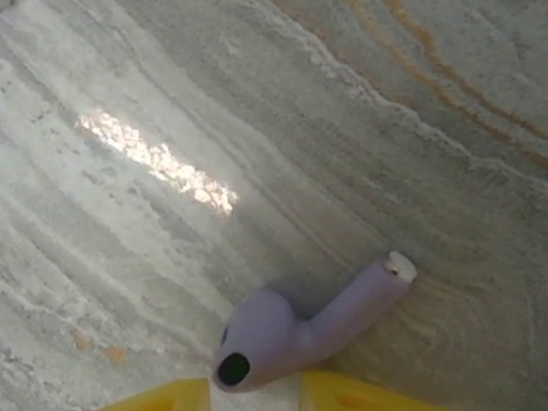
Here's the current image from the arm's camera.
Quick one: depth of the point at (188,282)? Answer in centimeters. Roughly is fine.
The depth is 10cm.
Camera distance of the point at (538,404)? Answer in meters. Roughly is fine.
The camera is 0.09m from the point at (538,404).
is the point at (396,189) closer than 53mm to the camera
No.
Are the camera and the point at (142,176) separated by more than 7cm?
Yes.
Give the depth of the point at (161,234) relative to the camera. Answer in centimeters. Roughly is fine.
The point at (161,234) sits about 10cm away.
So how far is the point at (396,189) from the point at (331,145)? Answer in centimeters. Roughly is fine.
It's about 1cm.
